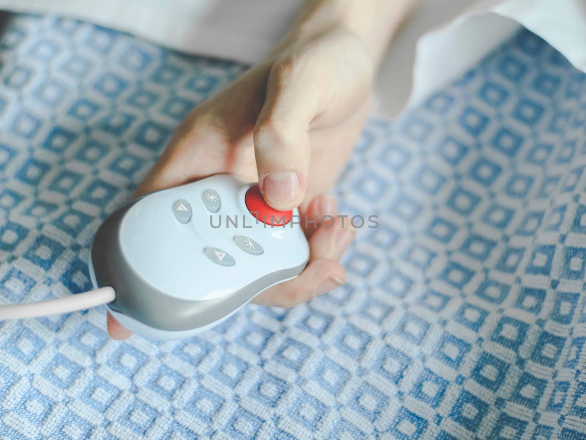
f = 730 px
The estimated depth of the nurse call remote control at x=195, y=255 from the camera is 11.2 inches.
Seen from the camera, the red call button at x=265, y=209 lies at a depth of 12.3 inches.
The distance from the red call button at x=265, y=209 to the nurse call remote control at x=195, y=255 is 1.7 inches.
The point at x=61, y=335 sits 12.0 inches from the camera.
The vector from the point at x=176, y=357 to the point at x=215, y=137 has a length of 4.0 inches.
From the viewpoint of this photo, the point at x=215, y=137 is 13.4 inches away.
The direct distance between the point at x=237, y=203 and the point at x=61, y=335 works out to 3.6 inches.
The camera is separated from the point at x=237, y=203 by 12.4 inches.
